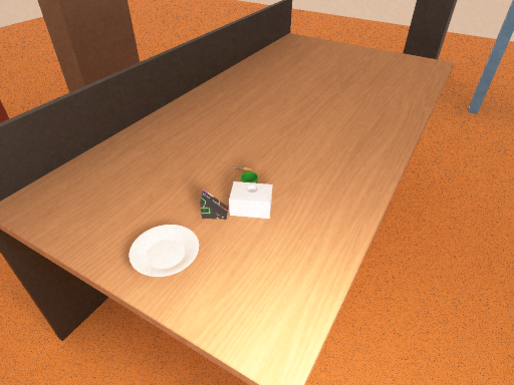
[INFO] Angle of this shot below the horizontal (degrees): 40
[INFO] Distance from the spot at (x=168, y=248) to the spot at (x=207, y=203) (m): 0.15
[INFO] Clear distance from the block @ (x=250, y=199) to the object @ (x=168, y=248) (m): 0.11
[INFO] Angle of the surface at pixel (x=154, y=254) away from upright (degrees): 90
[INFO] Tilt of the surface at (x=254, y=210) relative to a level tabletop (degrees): 90
